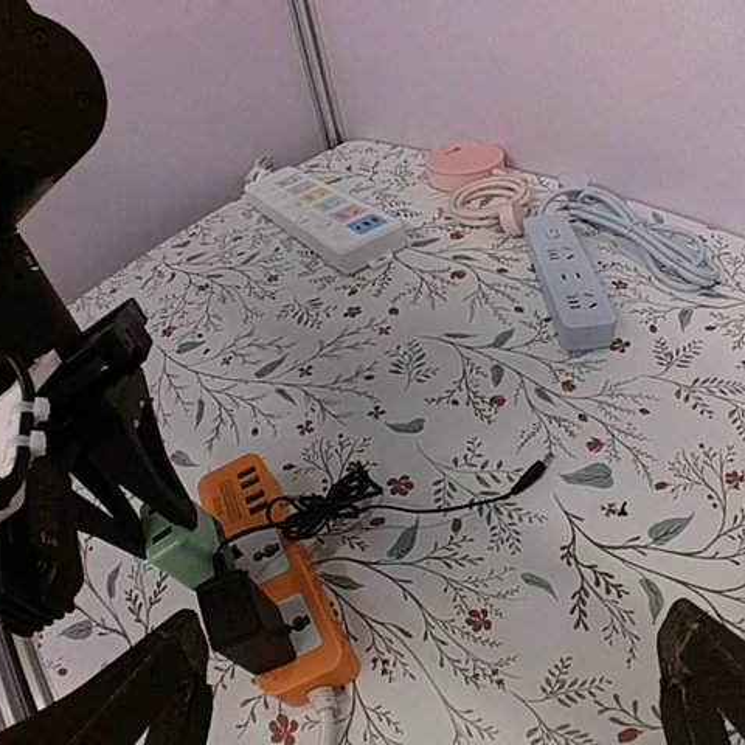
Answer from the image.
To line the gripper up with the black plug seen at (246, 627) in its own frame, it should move 8cm left and 10cm down.
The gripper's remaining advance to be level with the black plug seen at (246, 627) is 7cm.
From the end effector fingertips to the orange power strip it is 25cm.
